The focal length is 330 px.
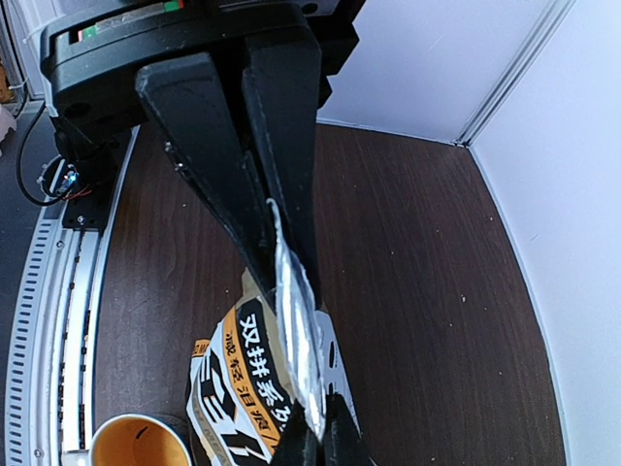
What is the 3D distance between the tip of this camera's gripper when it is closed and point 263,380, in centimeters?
3.1

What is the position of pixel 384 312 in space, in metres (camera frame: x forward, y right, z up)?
(0.442, 0.096, -0.113)

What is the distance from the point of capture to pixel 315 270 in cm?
9.6

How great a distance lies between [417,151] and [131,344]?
1.998ft

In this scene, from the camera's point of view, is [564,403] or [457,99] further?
[457,99]

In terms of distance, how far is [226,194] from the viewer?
0.269ft

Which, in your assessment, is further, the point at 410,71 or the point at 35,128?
the point at 410,71

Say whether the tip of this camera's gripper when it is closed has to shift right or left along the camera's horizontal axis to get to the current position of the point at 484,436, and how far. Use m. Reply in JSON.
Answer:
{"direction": "right", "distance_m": 0.246}

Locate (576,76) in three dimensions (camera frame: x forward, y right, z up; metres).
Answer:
(0.434, 0.490, 0.289)

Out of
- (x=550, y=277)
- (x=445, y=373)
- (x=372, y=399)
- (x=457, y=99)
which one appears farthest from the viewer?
(x=457, y=99)

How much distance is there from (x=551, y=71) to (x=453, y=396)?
627 mm

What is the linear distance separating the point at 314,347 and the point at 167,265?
0.371 metres

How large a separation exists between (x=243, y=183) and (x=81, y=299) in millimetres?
391

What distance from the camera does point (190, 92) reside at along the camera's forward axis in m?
0.072

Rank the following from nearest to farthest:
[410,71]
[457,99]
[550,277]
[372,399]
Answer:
[372,399] → [550,277] → [410,71] → [457,99]

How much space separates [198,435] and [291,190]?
0.183m

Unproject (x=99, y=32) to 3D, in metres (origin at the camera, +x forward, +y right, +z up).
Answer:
(0.062, -0.056, 0.052)

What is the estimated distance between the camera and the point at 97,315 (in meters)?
0.338

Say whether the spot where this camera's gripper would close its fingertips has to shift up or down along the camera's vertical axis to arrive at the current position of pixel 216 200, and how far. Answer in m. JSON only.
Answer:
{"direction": "up", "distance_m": 0.062}

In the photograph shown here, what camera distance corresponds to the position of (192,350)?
353 mm

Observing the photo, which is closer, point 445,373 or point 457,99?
point 445,373

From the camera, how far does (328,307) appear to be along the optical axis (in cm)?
42.5

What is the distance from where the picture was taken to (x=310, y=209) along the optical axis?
91 millimetres

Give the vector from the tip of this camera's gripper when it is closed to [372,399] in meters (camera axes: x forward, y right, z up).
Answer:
(0.281, 0.070, -0.157)

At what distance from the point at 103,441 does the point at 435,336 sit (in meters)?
0.428

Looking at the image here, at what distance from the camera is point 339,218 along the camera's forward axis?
19.88 inches

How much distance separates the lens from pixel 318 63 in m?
0.082
